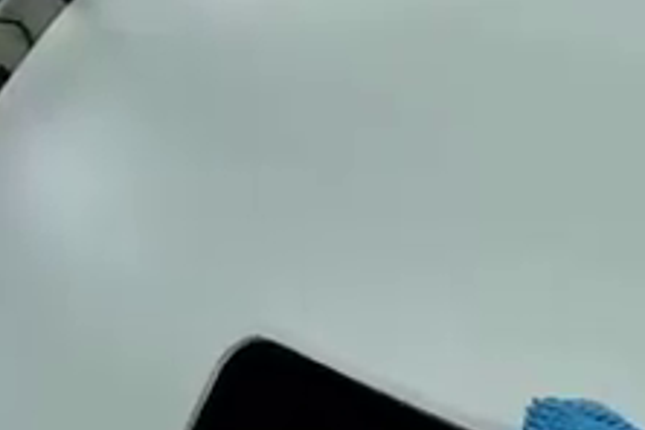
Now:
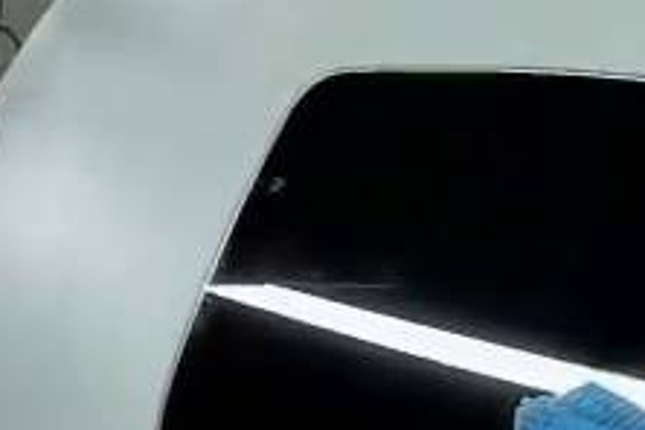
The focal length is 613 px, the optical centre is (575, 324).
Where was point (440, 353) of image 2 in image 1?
out of view
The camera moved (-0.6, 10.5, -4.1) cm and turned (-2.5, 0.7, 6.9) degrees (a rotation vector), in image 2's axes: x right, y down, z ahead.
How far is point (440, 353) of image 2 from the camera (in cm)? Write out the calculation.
In image 1: out of view, so can't triangulate
Depth ≈ 16.1 cm
